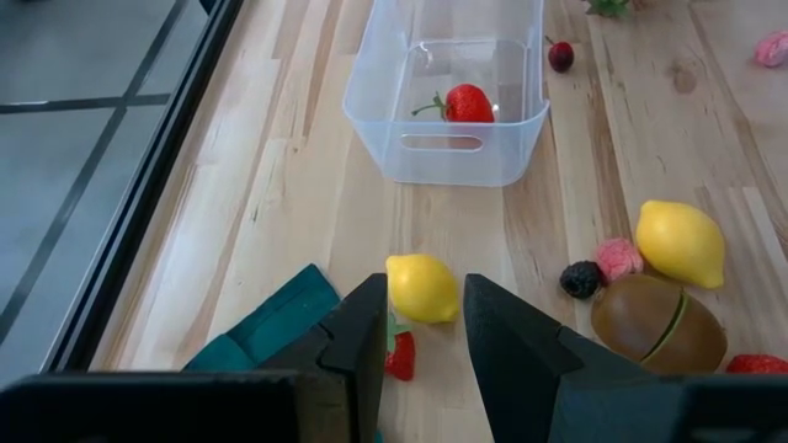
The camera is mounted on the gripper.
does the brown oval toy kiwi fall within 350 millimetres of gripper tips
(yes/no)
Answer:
yes
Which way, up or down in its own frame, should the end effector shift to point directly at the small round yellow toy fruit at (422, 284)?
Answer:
down
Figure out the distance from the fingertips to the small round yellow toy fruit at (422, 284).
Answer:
153 millimetres
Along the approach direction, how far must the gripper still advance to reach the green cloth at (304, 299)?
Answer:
168 millimetres
